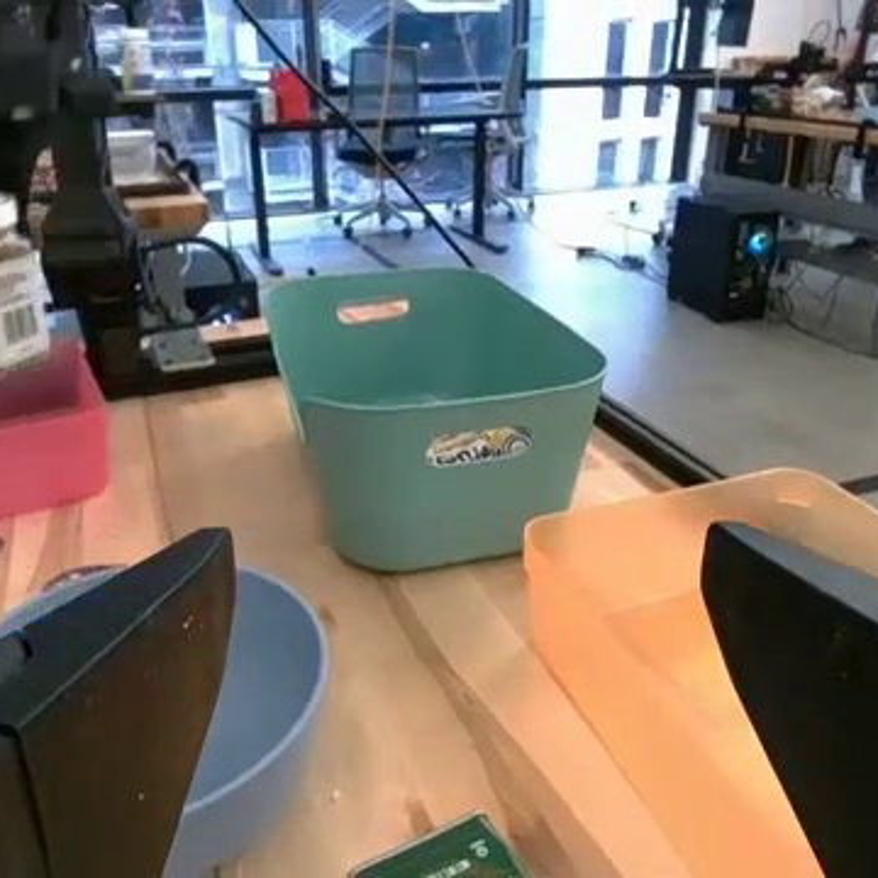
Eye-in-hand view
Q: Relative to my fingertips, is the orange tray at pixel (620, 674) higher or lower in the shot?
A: In the shot, the orange tray at pixel (620, 674) appears lower than the fingertips.
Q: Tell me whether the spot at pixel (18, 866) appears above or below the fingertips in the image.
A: The spot at pixel (18, 866) appears below the fingertips in the image.
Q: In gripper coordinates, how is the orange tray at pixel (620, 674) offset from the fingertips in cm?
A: 7.7 centimetres right, 15.6 centimetres down and 18.2 centimetres forward, gripper frame.
